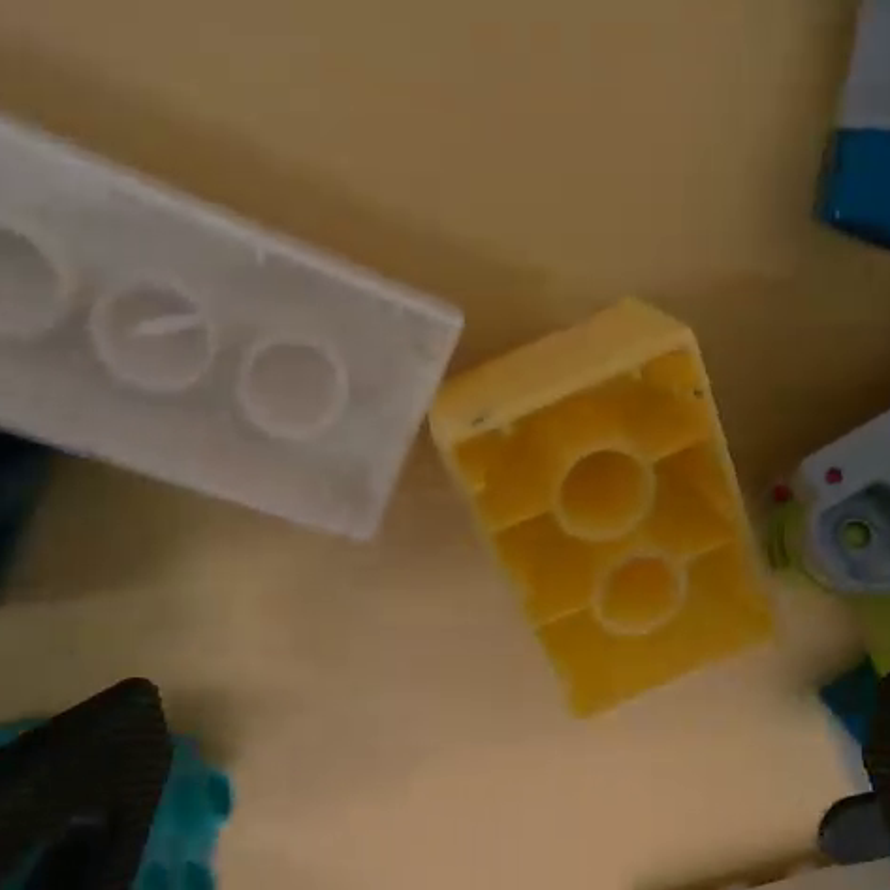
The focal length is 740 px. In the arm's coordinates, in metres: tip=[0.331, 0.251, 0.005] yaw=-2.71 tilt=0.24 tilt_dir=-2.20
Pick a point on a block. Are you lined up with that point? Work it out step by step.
Block: pixel (582, 443)
Where the gripper would land: (481, 600)
Gap right in the picture ≈ 0.010 m
Gap up in the picture ≈ 0.035 m
Picture right, in the arm's axes = (cos(yaw), sin(yaw)) = (cos(-2.71), sin(-2.71)) = (-0.908, -0.418)
Picture up, in the arm's axes = (-sin(yaw), cos(yaw)) = (0.418, -0.908)
Move = gap right × picture right + gap up × picture up = 0.010 × (-0.908, -0.418) + 0.035 × (0.418, -0.908) = (0.006, -0.036) m
New position = tip + move = (0.331, 0.251) + (0.006, -0.036) = (0.337, 0.215) m
Length of the move = √(0.006² + (-0.036)²) = 0.036 m
Lined up (within 0.02 m)? 0.036 ≥ 0.02, so no
